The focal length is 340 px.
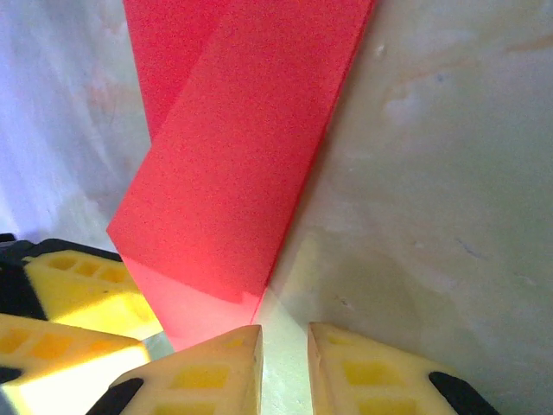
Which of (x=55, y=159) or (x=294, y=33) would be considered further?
(x=55, y=159)

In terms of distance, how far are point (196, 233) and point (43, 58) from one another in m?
0.190

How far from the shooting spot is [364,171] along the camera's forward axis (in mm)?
68

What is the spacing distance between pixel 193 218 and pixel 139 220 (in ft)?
0.074

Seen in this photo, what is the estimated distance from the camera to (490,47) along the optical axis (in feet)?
0.153

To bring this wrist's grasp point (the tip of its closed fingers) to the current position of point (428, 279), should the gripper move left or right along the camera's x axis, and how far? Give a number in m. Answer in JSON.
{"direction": "right", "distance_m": 0.027}

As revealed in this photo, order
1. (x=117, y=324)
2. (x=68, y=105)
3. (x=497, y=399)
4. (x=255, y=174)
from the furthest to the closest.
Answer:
(x=68, y=105) → (x=117, y=324) → (x=255, y=174) → (x=497, y=399)

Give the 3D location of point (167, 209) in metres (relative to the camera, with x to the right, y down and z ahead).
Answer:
(-0.034, 0.000, 0.103)

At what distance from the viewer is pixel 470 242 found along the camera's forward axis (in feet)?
0.187

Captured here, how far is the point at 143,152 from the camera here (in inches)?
5.56

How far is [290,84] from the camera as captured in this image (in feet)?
0.231

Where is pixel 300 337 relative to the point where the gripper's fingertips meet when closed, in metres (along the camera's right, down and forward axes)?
(0.005, 0.003, 0.008)

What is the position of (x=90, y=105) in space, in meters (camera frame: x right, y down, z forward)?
(-0.098, -0.053, 0.173)

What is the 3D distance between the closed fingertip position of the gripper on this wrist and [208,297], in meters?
0.033

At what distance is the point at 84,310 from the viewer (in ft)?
0.481

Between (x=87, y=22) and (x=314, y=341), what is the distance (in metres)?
0.157

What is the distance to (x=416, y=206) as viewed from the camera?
0.203ft

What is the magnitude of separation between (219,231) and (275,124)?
0.037 metres

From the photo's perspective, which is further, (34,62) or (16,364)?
(34,62)

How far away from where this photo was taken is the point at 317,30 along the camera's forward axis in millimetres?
63

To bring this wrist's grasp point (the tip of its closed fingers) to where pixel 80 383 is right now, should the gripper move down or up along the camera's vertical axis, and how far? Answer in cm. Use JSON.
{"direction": "down", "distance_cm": 1.9}

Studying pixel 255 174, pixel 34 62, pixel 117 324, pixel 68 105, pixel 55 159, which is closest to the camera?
pixel 255 174

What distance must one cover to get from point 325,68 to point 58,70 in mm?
195

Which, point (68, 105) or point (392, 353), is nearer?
point (392, 353)

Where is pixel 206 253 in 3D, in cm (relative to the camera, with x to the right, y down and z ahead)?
(-2.3, 1.4, 10.4)

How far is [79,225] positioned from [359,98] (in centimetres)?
28.8

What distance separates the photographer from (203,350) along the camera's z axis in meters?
0.075
